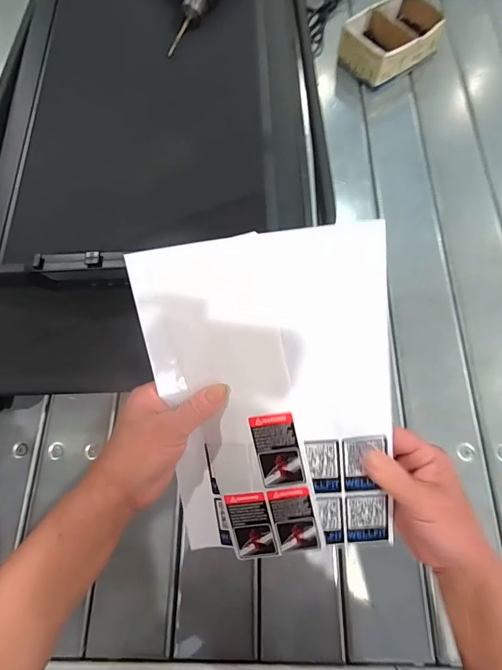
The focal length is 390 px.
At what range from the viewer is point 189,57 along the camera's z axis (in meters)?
0.75

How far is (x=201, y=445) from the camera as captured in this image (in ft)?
1.05

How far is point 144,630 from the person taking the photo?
453 mm

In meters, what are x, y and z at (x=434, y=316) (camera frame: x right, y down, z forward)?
(0.280, -0.028, 0.597)

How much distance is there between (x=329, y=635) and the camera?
44.8cm

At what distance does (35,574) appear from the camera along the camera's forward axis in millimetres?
241

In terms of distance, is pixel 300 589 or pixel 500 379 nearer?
pixel 300 589

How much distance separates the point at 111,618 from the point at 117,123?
74.1 centimetres

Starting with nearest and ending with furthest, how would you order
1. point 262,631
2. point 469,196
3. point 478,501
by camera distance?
point 262,631 → point 478,501 → point 469,196

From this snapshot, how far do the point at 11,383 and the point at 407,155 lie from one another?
2.497ft

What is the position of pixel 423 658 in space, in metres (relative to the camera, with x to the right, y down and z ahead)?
(0.190, 0.356, 0.425)

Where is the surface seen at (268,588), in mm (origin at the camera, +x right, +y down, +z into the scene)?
(21, 305, 466)

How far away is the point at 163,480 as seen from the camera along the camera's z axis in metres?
0.29

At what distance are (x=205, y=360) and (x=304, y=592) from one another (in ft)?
1.16

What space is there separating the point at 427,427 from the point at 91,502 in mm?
443

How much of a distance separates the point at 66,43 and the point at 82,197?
35.6 cm

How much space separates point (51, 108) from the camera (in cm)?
68.5

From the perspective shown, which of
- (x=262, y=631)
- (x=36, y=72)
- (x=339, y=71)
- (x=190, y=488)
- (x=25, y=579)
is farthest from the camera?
(x=339, y=71)

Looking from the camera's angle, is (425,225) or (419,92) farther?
(419,92)

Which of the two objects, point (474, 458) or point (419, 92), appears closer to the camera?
point (474, 458)

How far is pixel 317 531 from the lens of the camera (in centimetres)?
32.5

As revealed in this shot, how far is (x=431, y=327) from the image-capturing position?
1.929 ft

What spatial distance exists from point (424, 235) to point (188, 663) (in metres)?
0.69
